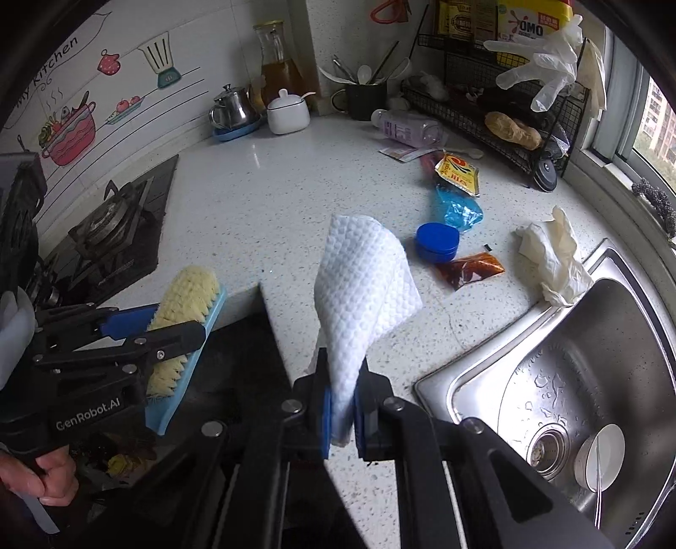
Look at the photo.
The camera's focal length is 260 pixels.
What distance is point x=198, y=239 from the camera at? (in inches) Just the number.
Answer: 11.7
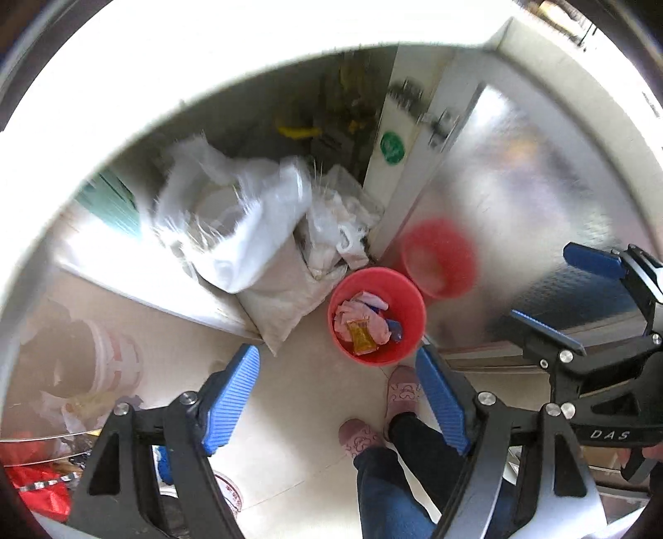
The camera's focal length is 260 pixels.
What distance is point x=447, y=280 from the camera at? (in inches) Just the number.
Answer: 17.3
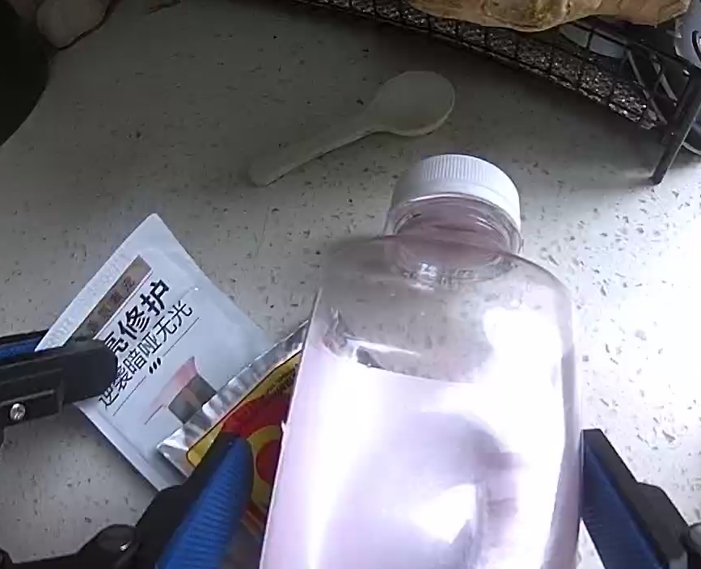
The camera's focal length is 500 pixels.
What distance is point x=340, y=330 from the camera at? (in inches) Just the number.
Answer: 4.6
